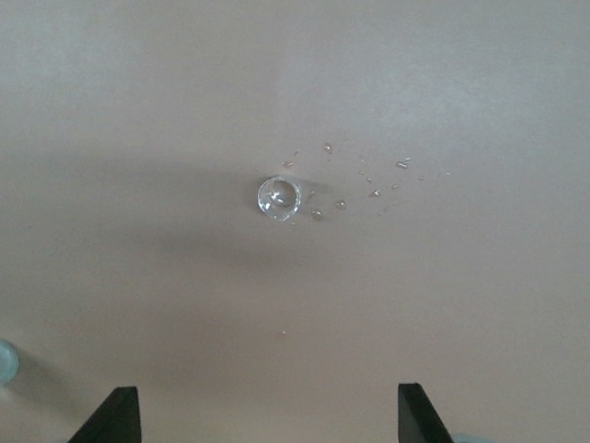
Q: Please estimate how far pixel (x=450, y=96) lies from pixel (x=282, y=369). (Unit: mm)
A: 437 millimetres.
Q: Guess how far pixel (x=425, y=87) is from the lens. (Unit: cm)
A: 54.3 centimetres.
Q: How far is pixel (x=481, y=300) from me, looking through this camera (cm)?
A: 58.9 centimetres.
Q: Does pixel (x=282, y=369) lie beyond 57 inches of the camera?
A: No.
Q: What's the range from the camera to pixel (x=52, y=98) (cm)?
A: 59.5 centimetres.
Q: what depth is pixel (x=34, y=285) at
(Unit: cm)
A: 65.4 centimetres.
